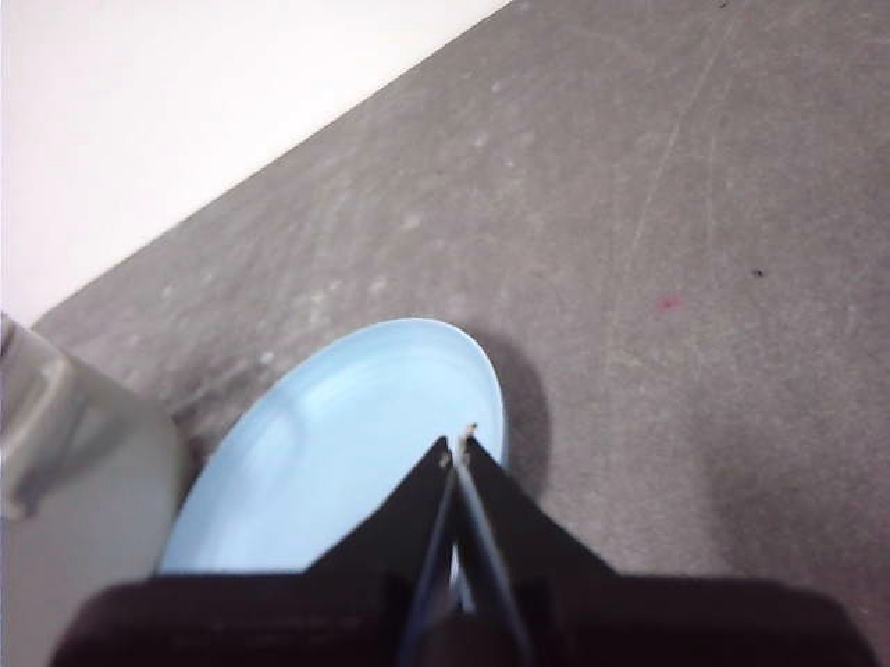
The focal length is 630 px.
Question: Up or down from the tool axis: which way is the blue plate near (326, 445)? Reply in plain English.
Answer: In gripper coordinates, the vertical direction toward the blue plate near (326, 445) is down.

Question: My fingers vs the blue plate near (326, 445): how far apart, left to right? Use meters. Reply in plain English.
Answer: The lateral offset of the blue plate near (326, 445) from the gripper fingertips is 0.072 m left.

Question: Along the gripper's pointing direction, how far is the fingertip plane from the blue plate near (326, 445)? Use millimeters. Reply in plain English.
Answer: Only counting the approach direction, the blue plate near (326, 445) is forward of the fingertip plane by 186 mm.

